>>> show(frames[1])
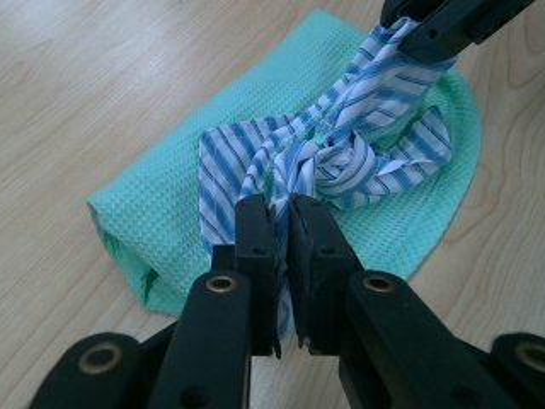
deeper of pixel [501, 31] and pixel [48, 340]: pixel [501, 31]
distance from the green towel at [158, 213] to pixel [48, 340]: 74 millimetres
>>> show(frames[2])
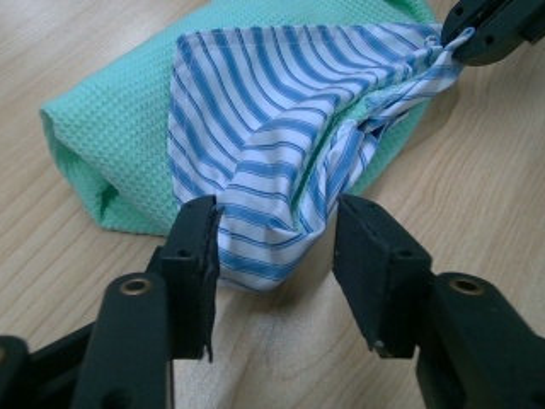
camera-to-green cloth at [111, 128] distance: 131 millimetres
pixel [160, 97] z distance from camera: 138 millimetres
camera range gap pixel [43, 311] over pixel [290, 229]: 29 millimetres
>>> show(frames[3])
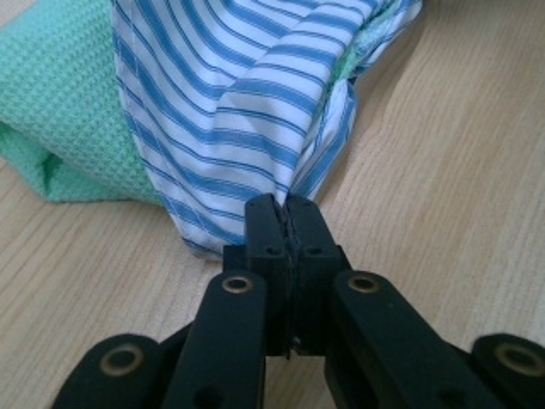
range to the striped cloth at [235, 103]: 100 millimetres
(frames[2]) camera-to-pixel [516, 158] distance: 155 millimetres
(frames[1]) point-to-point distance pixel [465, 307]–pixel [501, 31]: 163 millimetres
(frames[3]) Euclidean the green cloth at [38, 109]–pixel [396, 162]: 113 millimetres
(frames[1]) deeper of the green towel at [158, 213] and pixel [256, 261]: the green towel at [158, 213]
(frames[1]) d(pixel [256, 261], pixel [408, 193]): 117 millimetres
